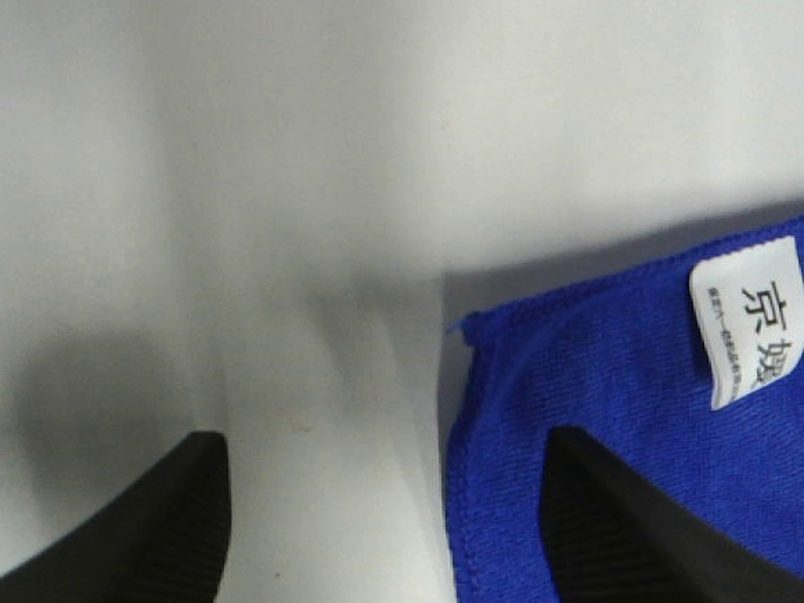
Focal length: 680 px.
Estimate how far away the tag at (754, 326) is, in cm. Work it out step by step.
Physical size ≈ 2.9 cm
Edges: (739, 250), (766, 385)
Size in pixels = √((766 − 739)² + (385 − 250)²) = 138 px
Distance from the camera = focal length × physical size ÷ size in pixels = 680 × 2.9 ÷ 138 = 14.3 cm
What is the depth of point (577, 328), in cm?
13.9
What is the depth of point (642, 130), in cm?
14.1
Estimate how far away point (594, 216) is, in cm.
14.2
